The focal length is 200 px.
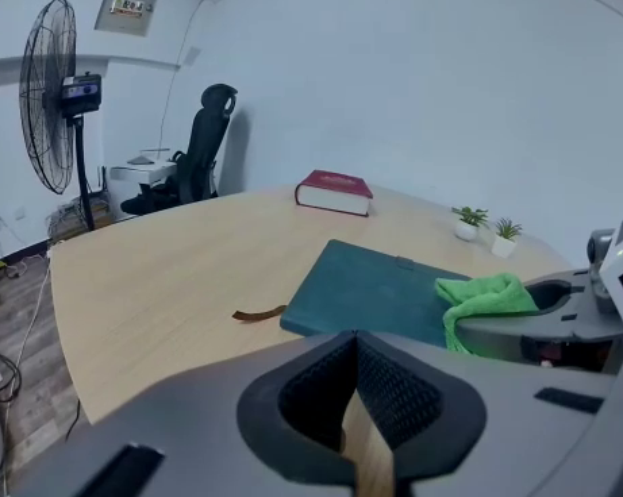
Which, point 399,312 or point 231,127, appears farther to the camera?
point 231,127

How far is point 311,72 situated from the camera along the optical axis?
896 millimetres

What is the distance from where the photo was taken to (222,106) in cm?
101.7

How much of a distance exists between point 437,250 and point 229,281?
346mm

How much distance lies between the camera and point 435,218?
1.797ft

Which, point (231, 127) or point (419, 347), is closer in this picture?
point (419, 347)

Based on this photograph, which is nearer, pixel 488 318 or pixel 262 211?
pixel 488 318

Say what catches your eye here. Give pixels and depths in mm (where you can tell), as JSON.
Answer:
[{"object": "red book", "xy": [335, 193], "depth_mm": 436}, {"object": "notebook", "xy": [369, 295], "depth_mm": 194}, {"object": "cloth", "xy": [485, 303], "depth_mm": 121}, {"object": "fan", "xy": [53, 130]}]

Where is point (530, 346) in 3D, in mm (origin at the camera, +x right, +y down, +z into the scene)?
(125, 64, 74)

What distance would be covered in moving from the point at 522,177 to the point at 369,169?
717mm

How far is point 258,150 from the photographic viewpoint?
1.262 meters

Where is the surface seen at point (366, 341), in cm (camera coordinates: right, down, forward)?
(2.6, 4.6, 9.4)

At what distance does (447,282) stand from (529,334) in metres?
0.089

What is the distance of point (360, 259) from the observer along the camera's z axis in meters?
0.245

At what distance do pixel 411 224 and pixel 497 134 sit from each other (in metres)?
0.676

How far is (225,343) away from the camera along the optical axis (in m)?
0.153

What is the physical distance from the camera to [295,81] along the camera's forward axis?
38.01 inches

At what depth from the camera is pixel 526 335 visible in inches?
3.03
